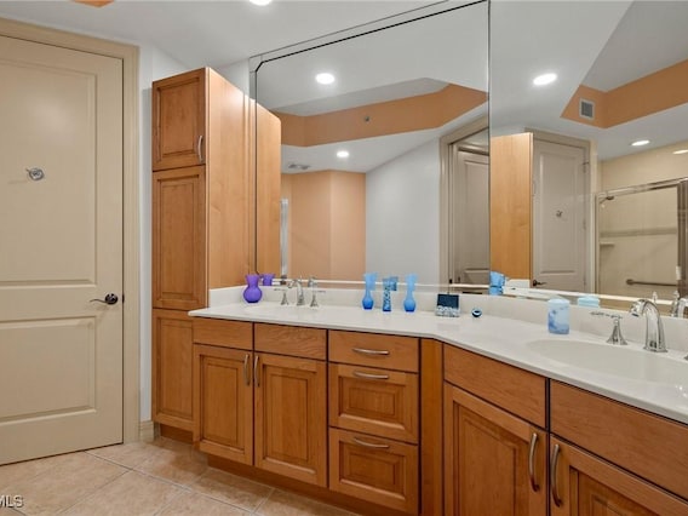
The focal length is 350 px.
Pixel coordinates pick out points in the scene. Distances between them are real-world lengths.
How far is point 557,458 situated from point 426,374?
1.71 ft

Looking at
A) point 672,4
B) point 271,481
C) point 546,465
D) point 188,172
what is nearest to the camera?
point 546,465

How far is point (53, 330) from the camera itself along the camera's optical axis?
1.94 m

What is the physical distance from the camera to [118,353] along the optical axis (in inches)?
82.1

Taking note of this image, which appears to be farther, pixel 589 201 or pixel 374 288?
pixel 374 288

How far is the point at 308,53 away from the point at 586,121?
164 cm

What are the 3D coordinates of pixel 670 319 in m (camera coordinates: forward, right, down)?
(1.14, 1.02, 0.19)

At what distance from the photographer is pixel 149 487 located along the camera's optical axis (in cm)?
170

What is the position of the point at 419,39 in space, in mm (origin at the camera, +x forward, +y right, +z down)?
(1976, 422, -1234)

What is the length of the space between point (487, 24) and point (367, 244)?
131 cm

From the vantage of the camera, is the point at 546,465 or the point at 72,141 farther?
the point at 72,141

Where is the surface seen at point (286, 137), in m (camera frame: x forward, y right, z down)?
(2.28, -0.39, -0.80)

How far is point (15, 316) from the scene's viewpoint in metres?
1.86

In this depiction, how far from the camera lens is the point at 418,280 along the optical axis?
6.44 ft

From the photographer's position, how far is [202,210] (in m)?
2.00

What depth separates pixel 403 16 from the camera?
78.1 inches

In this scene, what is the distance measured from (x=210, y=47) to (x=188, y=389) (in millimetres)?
2181

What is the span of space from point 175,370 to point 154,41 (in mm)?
2091

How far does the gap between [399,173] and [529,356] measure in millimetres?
1256

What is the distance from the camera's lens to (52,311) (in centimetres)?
194

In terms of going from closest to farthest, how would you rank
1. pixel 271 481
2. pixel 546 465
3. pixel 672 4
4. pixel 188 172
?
pixel 546 465, pixel 672 4, pixel 271 481, pixel 188 172

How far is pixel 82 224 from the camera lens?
2.01 m
